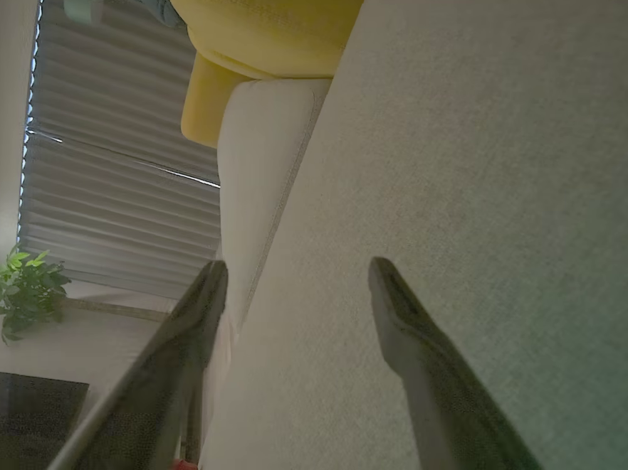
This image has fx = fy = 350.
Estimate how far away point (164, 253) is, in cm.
409.0
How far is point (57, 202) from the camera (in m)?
3.634
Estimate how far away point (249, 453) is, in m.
0.326
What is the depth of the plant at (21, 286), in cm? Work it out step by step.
True size ≈ 68.5 cm
Edges: (7, 255), (38, 323)
Apparent size = √((38 - 7)² + (323 - 255)²) = 75 px
Distance from the camera = focal length · true size / apparent size = 350 · 68.5 / 75 = 319.7 cm
